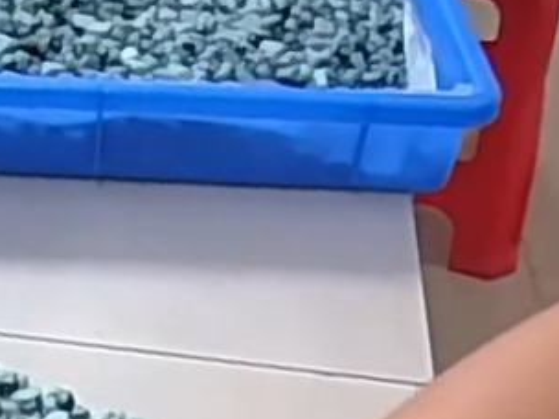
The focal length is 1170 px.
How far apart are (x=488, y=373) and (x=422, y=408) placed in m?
0.024

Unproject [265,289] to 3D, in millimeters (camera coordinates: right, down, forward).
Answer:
(-6, 36, 527)

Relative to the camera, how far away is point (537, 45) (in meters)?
1.741

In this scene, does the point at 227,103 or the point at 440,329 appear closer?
the point at 227,103

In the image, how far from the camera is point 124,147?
55.3cm

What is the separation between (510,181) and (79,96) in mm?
1352

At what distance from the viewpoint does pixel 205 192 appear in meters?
0.574

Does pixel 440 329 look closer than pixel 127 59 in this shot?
No

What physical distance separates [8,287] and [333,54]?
0.698ft

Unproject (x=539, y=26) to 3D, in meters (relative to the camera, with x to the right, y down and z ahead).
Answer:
(0.370, -0.263, 1.727)

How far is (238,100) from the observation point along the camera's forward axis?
528 mm

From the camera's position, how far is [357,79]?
606 millimetres

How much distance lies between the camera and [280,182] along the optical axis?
0.578 meters

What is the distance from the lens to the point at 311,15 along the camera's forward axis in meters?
0.618

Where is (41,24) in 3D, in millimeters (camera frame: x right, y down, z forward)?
(-122, -95, 589)

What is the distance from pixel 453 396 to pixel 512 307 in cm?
145.9

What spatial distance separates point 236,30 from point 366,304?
0.166m

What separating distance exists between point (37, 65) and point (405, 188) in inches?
7.49

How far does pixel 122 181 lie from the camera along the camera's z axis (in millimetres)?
566

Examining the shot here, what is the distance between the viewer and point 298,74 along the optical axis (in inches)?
22.87
